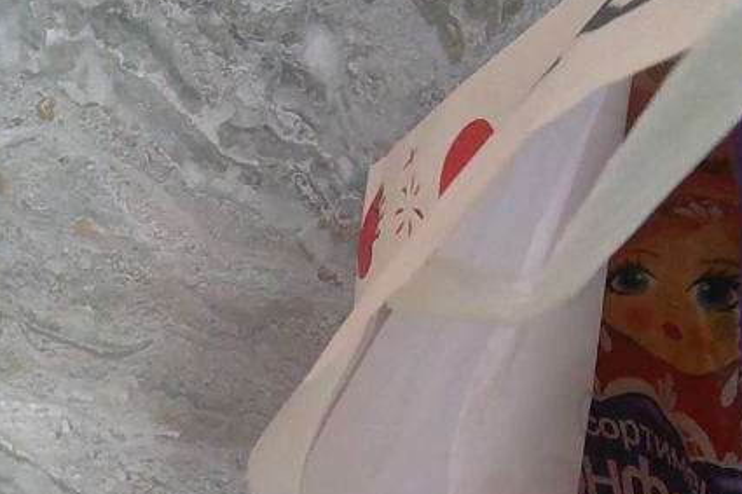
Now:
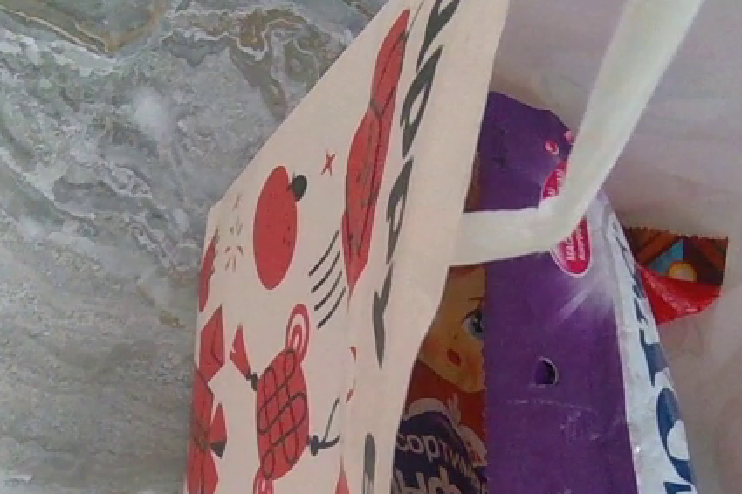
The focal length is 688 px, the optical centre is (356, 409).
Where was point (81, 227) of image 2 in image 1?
[243, 174]
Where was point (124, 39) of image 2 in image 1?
out of view
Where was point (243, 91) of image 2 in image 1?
[419, 30]
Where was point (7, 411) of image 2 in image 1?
[161, 364]
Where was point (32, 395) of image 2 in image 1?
[185, 349]
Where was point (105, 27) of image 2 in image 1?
out of view
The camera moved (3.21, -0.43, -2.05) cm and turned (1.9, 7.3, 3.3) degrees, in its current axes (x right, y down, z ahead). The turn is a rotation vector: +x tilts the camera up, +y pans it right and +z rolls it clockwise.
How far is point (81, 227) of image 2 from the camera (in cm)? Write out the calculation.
Same point in image 1: (243, 174)
Lens distortion: small
With the camera's turn undone = (243, 174) rotated by (-1.9, -7.3, -3.3) degrees = (139, 202)
Disparity in x = 139 - 81 = 58 px
Pixels from centre = 139 - 356 = -217 px
Depth = (focal length * move right - pixels from centre * move ahead) / disparity = (688 * 3.21 - (-217) * (-2.05)) / 58 = (2208.48 - 444.85) / 58 = 1763.63 / 58 = 30.4 cm
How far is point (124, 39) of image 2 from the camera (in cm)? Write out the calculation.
Same point in image 1: out of view, so can't triangulate
Estimated depth ≈ 29.5 cm
